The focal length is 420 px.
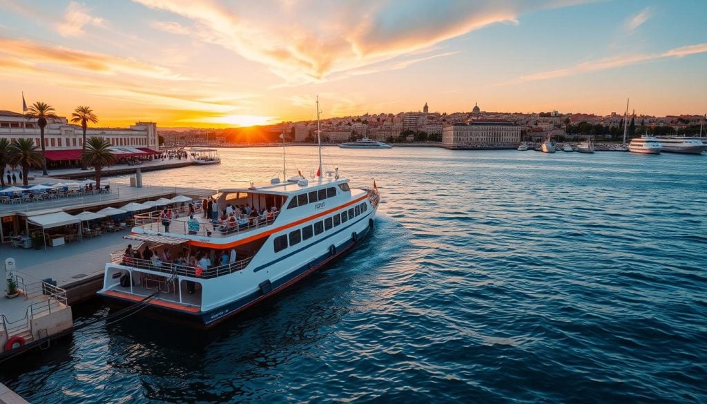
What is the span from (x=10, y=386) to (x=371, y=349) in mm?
10209

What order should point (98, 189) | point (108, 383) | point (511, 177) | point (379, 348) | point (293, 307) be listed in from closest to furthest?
point (108, 383)
point (379, 348)
point (293, 307)
point (98, 189)
point (511, 177)

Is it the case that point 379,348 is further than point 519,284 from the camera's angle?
No

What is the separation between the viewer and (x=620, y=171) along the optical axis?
7744cm

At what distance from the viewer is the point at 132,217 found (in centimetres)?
2650

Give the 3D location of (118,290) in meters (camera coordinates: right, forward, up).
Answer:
(-8.70, 15.43, -3.27)

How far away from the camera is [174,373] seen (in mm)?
12344

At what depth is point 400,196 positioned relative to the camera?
48094 mm

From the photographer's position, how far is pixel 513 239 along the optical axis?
1067 inches

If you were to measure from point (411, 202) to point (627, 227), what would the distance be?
763 inches

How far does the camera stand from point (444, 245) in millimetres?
26109

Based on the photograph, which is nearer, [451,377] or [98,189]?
[451,377]

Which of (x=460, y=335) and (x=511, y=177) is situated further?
(x=511, y=177)

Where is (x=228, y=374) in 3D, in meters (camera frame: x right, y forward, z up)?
(-3.74, 12.44, -5.15)

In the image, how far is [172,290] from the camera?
15844mm

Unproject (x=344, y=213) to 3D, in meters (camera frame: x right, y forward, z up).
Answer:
(-0.53, 23.58, -0.62)

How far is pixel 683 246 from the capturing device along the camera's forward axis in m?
25.2

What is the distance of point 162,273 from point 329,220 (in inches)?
351

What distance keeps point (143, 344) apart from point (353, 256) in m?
12.2

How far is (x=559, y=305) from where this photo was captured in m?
16.6

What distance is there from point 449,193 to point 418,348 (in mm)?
37928

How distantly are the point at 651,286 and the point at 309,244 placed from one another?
15505mm

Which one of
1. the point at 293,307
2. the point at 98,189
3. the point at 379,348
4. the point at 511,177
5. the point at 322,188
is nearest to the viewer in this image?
the point at 379,348
